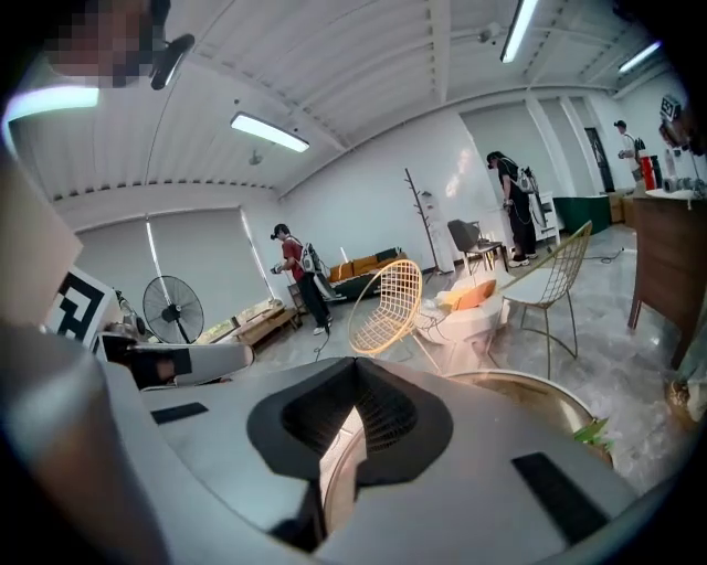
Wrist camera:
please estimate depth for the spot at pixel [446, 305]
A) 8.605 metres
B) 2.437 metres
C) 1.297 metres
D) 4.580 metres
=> C
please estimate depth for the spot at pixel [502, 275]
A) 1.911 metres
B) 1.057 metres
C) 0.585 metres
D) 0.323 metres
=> B
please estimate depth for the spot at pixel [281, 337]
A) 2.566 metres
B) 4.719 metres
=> A
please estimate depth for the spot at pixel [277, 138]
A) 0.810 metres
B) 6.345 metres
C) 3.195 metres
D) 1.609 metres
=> D
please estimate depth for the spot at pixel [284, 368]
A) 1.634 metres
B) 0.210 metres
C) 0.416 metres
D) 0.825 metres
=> A
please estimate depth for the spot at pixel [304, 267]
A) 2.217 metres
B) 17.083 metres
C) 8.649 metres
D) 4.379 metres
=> A
